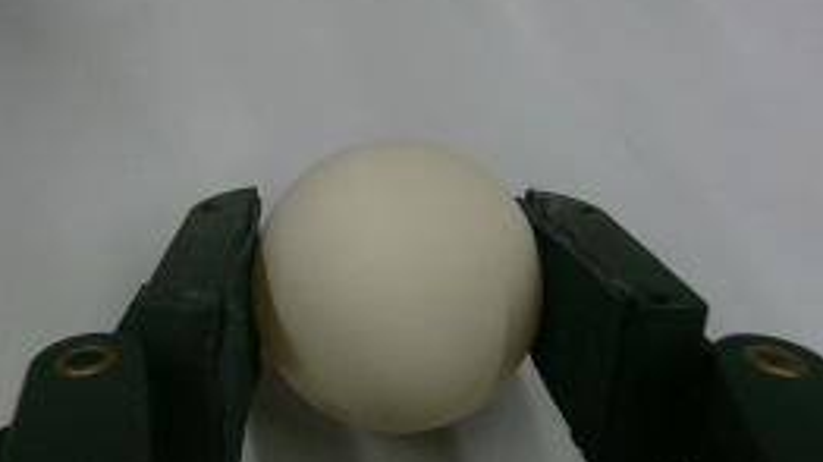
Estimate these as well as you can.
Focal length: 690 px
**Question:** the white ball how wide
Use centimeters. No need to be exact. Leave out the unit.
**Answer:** 3

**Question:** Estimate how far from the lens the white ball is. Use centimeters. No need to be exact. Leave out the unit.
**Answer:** 7

